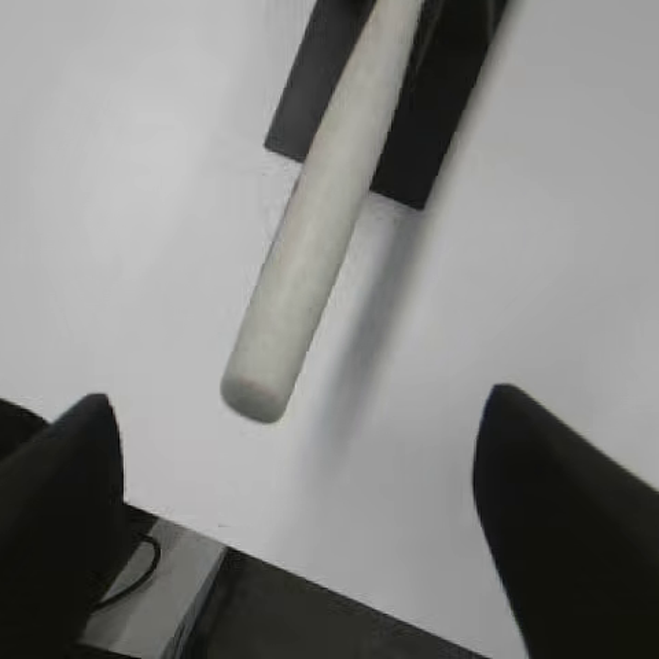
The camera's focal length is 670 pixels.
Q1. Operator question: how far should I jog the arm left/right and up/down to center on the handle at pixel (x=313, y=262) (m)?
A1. 0.004 m to the right, then 0.011 m up.

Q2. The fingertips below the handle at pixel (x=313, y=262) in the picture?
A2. Yes.

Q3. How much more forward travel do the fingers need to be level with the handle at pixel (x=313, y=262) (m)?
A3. Roughly 0.062 m.

